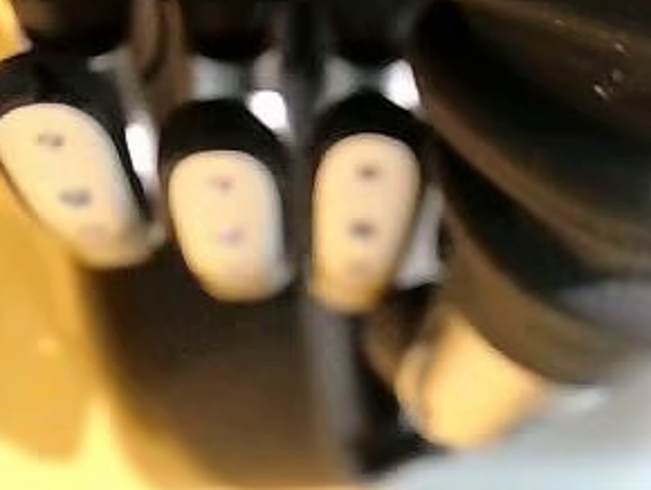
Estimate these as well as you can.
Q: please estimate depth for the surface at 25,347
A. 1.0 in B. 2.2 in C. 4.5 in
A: C
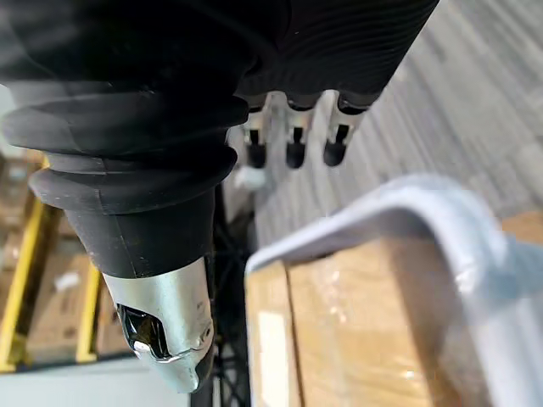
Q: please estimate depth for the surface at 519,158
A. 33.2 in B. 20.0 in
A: B
